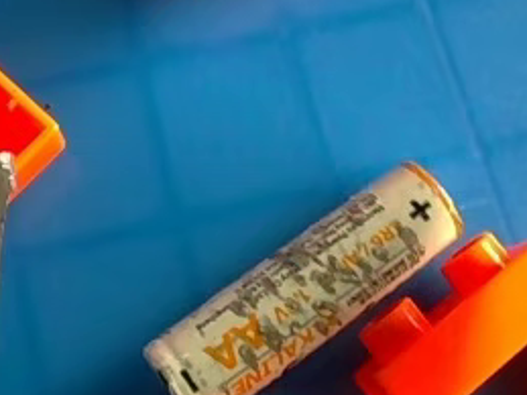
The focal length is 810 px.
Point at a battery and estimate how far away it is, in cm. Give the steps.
Location: (365, 247)
Edge pixels: (171, 391), (443, 192)
Size in the image = √((443 - 171)² + (391 - 192)²) = 337 px
True size ≈ 4.7 cm
Depth = focal length · true size / size in the image = 810 · 4.7 / 337 = 11.3 cm
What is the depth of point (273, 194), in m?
0.128
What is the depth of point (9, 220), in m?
0.124
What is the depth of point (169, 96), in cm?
13.1
